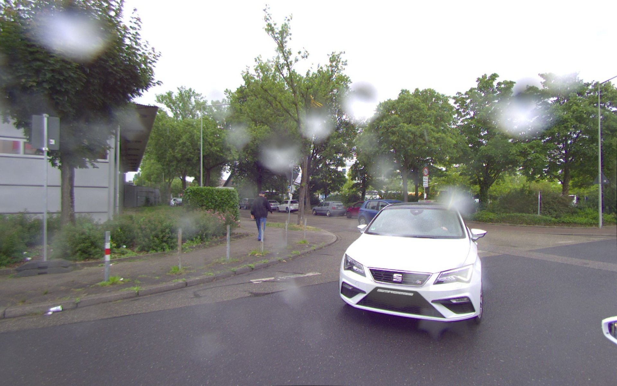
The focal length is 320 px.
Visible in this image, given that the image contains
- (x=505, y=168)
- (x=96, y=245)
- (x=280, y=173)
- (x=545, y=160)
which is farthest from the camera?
(x=280, y=173)

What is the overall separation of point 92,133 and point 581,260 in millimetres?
12952

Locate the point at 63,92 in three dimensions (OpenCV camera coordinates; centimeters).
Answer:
(-557, -222, 712)

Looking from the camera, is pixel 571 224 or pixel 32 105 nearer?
pixel 32 105

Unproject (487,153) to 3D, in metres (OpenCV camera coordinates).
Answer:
(12.17, -2.74, 21.75)

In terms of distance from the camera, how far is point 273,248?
9.03m

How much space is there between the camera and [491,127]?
69.9 feet

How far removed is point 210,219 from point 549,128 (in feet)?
70.1

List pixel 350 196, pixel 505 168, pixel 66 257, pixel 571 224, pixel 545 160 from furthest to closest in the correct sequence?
pixel 350 196 > pixel 505 168 > pixel 545 160 > pixel 571 224 > pixel 66 257

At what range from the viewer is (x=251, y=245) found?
865cm

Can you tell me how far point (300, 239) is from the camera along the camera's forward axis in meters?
10.6

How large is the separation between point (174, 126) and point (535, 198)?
29039 mm

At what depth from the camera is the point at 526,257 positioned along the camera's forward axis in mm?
8183

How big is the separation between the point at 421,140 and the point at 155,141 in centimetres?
2488

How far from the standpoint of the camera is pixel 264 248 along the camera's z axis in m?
8.47

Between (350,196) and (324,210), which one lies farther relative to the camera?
(350,196)

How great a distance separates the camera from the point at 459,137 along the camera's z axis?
67.8ft

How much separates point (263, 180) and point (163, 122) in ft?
71.4

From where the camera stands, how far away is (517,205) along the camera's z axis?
2235 cm

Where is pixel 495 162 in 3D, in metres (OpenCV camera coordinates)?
(13.04, -2.20, 22.39)

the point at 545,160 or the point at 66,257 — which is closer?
the point at 66,257

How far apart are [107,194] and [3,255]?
730 centimetres

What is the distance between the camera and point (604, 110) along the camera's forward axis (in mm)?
20573
